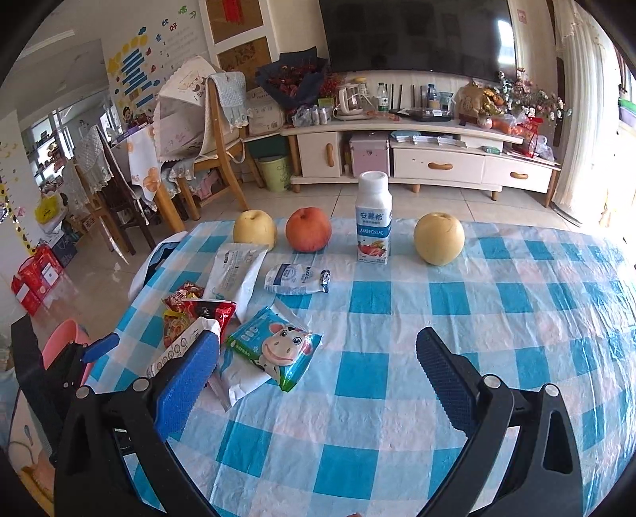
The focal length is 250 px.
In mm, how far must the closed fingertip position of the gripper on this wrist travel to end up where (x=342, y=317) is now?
192

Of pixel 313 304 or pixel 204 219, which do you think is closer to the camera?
pixel 313 304

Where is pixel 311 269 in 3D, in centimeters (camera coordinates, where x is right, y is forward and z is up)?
(-1.2, 36.1, -0.9)

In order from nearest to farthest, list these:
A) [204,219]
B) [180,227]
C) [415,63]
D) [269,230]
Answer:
[269,230] < [415,63] < [180,227] < [204,219]

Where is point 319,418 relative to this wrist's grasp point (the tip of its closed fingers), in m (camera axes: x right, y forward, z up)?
(-0.001, 0.093, -0.127)

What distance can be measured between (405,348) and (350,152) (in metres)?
1.341

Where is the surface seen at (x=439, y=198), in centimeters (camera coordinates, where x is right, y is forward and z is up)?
(72.7, 132.5, 39.4)

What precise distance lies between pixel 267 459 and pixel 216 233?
0.470 m

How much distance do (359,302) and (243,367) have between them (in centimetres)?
17.5

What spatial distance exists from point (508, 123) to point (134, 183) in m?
2.176

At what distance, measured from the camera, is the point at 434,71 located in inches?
40.39

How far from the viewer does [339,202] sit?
1428 mm

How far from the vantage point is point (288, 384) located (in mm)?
214

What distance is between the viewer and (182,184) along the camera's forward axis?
1.412m

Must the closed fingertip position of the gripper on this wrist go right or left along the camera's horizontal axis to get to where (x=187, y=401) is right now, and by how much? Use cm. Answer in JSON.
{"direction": "left", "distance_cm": 5.1}

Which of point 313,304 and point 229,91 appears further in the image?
point 229,91

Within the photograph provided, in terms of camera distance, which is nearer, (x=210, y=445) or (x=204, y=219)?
(x=210, y=445)

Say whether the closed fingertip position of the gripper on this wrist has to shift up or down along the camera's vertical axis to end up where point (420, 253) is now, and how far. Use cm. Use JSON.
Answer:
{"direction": "up", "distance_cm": 5.1}

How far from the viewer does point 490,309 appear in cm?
27.5

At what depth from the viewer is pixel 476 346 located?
244 millimetres

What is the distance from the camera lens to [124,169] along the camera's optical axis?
3.353 ft

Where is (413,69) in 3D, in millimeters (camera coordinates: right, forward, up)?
(573, 1057, 1178)

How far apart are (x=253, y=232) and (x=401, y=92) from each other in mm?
1479

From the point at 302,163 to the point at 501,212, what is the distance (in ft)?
4.153

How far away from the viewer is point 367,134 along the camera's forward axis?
1.262 meters

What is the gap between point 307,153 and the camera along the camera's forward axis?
1.374m

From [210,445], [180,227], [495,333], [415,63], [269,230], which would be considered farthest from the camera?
[180,227]
